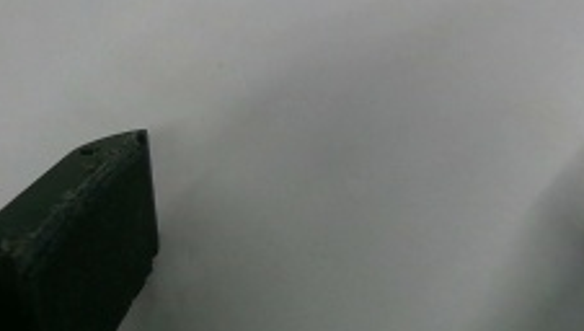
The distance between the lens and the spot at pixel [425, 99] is 11.9 centimetres.
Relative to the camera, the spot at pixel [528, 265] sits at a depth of 10.9 centimetres.
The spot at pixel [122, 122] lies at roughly 11.0 centimetres from the camera.
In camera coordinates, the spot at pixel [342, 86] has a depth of 12.2 centimetres.
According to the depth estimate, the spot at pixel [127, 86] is 11.3 centimetres from the camera.
